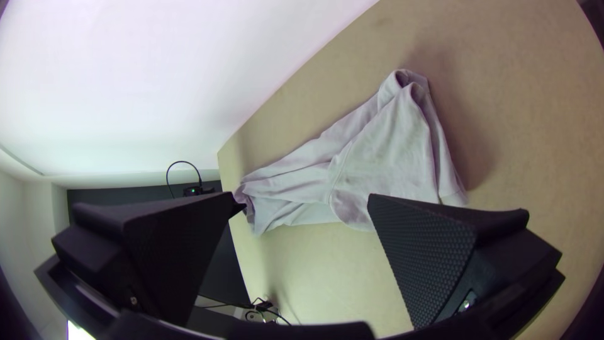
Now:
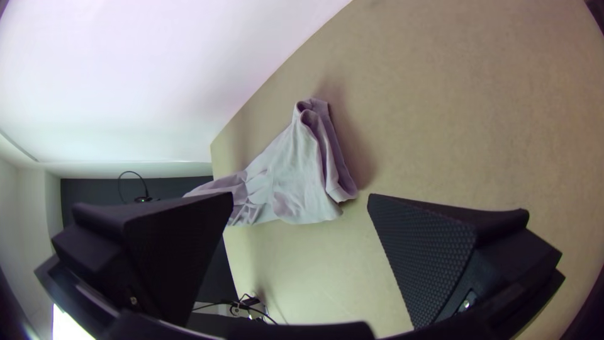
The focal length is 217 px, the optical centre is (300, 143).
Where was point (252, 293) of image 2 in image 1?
[265, 297]
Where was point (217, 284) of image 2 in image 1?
[226, 290]
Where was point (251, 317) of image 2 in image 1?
[265, 321]
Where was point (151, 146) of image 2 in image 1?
[158, 156]
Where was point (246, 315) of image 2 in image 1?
[261, 320]
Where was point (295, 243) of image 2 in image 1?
[307, 251]
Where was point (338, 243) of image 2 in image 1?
[348, 251]
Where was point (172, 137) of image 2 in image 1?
[179, 147]
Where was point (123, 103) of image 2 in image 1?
[129, 119]
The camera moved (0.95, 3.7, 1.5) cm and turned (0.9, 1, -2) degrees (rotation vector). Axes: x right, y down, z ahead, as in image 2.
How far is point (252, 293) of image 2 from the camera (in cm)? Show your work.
Match in image 1: (265, 297)
Lens distortion: too large to triangulate
Depth by eye ≈ 64.4 cm
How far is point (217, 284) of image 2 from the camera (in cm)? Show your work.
Match in image 1: (226, 290)
Lens distortion: too large to triangulate
Depth by eye ≈ 155.9 cm
